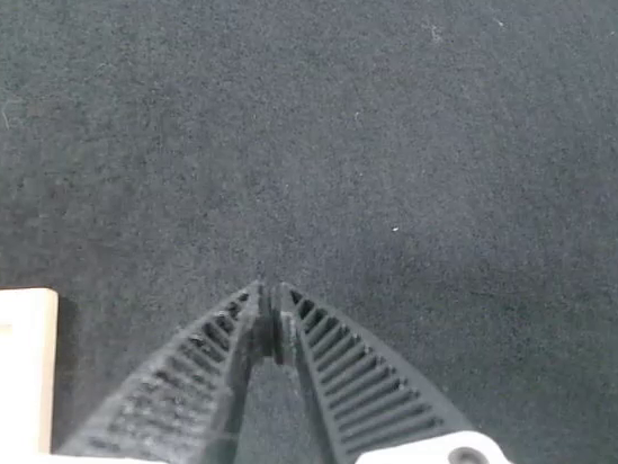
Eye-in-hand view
Farther one, point (x=598, y=50) or point (x=448, y=385)? -> point (x=598, y=50)
How far is point (x=108, y=155) from where the picture was taken, in millimeters? -> 185 mm
is point (x=171, y=149) further away than 90 mm from cam
(Y/N) -> Y
Tell me the distance between the camera and point (x=172, y=142). (in millimeters) -> 187 mm
How far apart are point (x=108, y=155) and point (x=598, y=50) in real space, point to point, in millimeters? -> 194 mm
Compute the depth of point (x=331, y=142) in camera coordinates. (in millimeters) -> 189 mm
